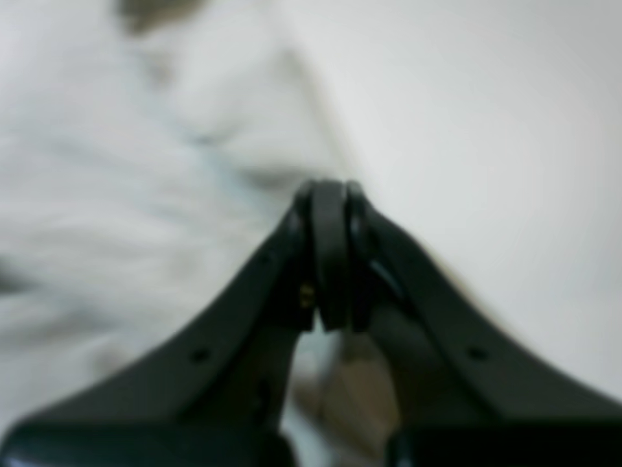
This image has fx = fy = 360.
Q1. Which is closest to the camera between the spot at pixel (20, 443) and the spot at pixel (394, 308)?
A1. spot at pixel (20, 443)

Q2. What's the distance to the spot at pixel (605, 356) from the camera position in cm?
A2. 10.6

Q3. Tell me how far it is between the spot at pixel (510, 294) and the spot at pixel (29, 136). Report lengths in cm.
A3. 19.1

Q4. From where this photo was taken, how far away is the spot at pixel (510, 294) in cm?
A4. 11.4

Q5. Distance of the spot at pixel (430, 224) from the lens in cm?
A5. 12.2

Q6. From where this photo was taken, how far away is the spot at pixel (590, 293) in cm?
A6. 11.0

